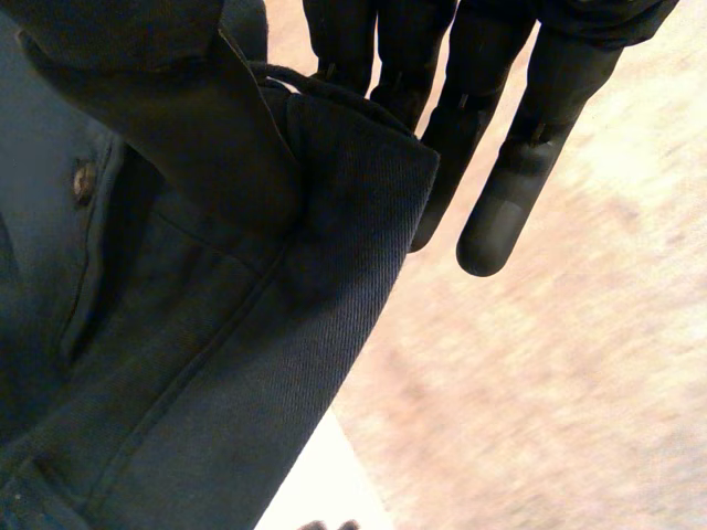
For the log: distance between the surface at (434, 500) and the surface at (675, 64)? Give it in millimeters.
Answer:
738 mm
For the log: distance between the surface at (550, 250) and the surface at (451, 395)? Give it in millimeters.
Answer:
274 mm
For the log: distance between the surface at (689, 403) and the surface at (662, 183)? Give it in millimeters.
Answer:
304 mm
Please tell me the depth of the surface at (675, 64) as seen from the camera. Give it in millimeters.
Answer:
589 mm
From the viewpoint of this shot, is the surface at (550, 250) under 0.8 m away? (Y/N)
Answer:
Y
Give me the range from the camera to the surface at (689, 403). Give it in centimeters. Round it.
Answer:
59 cm
